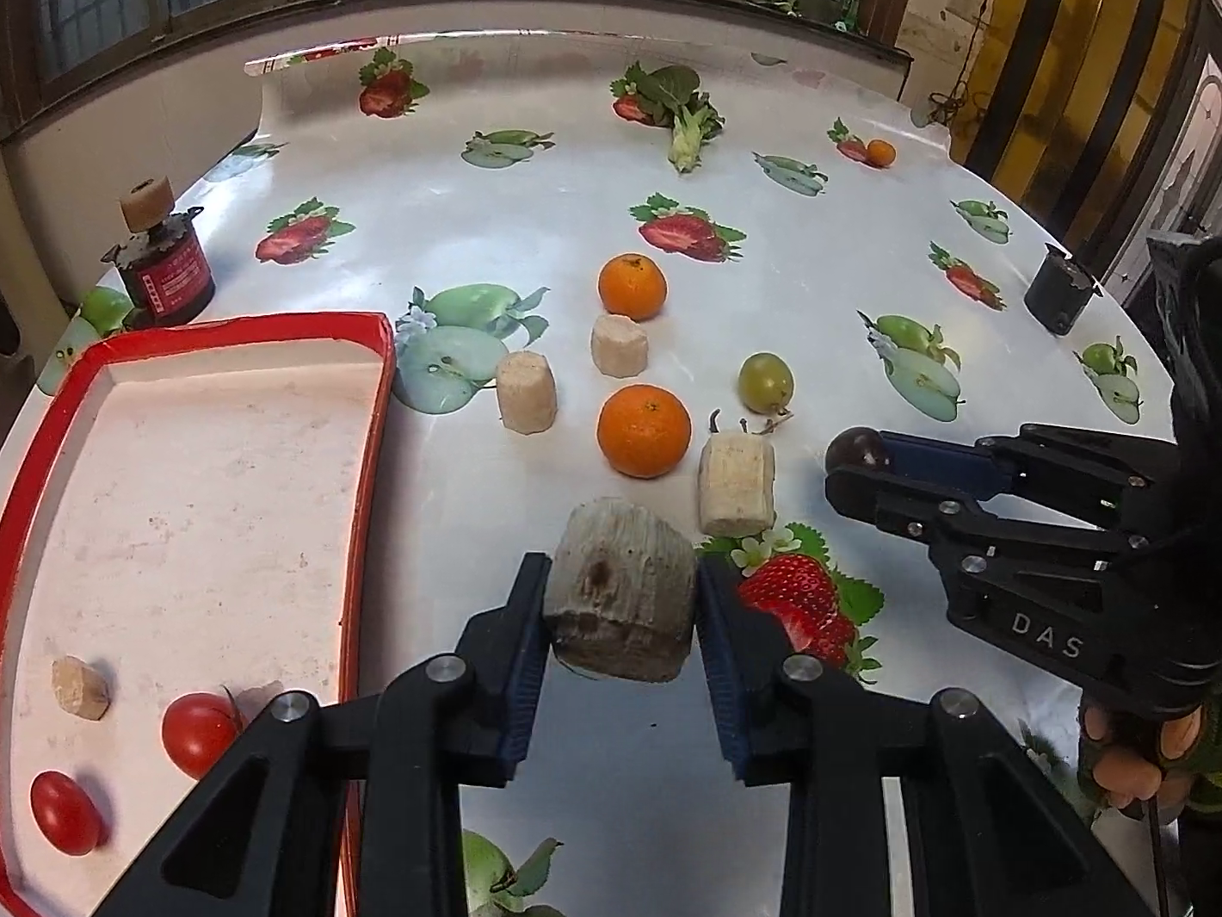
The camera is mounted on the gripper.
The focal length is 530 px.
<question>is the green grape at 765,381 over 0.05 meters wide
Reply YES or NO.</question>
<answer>NO.</answer>
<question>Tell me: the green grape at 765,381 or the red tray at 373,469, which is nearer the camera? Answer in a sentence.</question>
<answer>It looks like the red tray is nearer.</answer>
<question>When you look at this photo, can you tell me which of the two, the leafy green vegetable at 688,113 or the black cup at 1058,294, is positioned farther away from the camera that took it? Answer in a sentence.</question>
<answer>The leafy green vegetable is the farther one.</answer>
